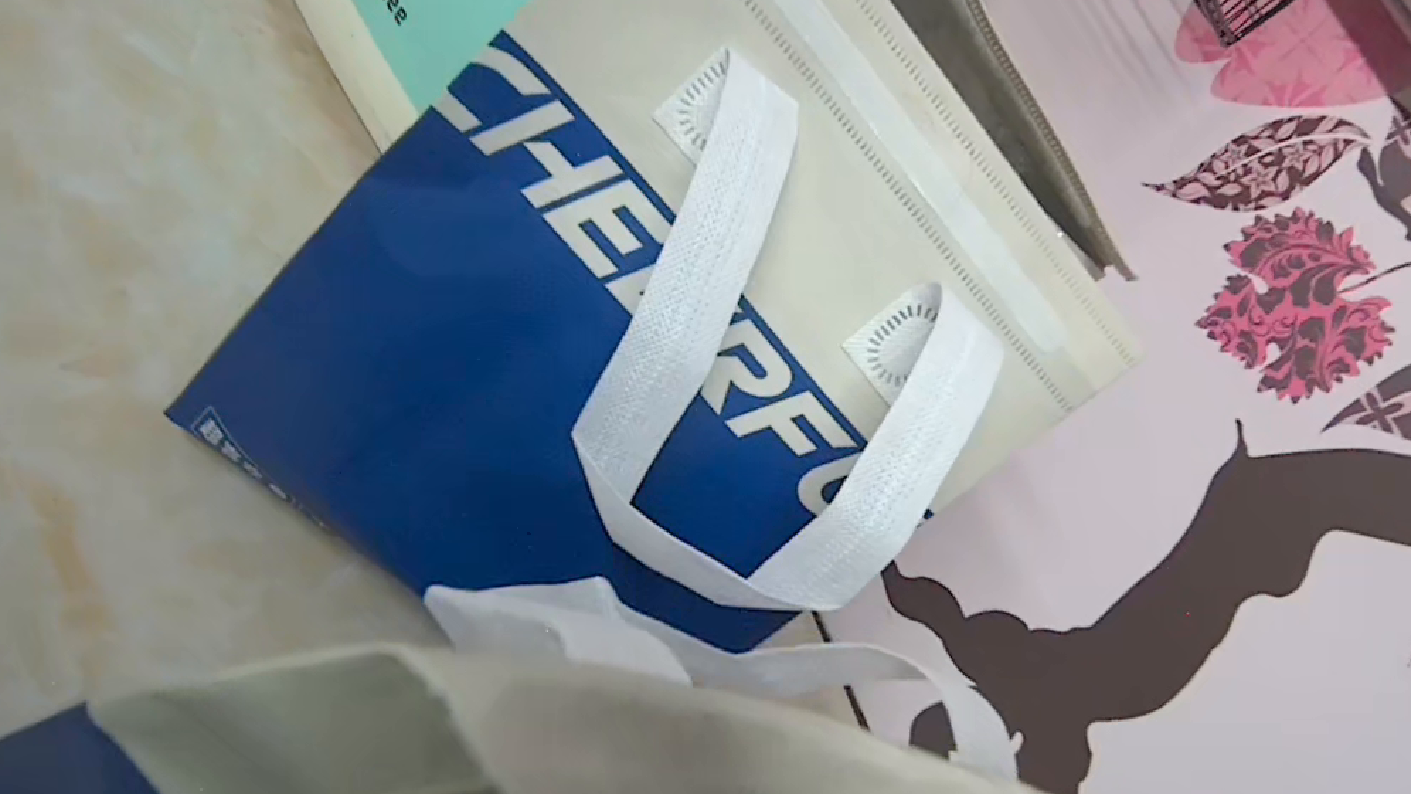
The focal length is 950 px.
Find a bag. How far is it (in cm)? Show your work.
Position in the image: (692, 292)
Opposite edges: (445, 95), (910, 530)
Span in pixels = √((910 − 445)² + (530 − 95)²) = 637 px
True span ≈ 17.1 cm
Distance = focal length × true span / span in pixels = 950 × 17.1 / 637 = 25.5 cm
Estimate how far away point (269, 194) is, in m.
0.422
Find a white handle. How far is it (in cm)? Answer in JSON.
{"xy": [823, 565], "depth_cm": 27.5}
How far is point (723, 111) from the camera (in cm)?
25.0
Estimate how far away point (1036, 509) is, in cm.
54.4
